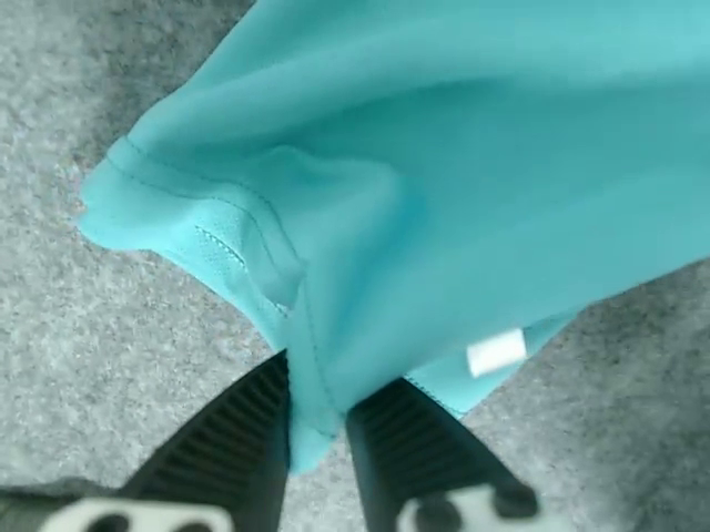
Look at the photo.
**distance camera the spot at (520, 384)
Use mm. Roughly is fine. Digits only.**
195

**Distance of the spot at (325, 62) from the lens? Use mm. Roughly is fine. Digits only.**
133

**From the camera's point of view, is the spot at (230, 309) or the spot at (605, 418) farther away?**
spot at (605, 418)

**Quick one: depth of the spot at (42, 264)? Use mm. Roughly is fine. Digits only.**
165

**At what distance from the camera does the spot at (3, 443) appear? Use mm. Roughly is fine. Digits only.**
191

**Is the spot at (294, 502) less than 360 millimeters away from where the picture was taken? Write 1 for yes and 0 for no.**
1

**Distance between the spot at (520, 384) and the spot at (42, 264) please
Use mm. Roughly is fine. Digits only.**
176

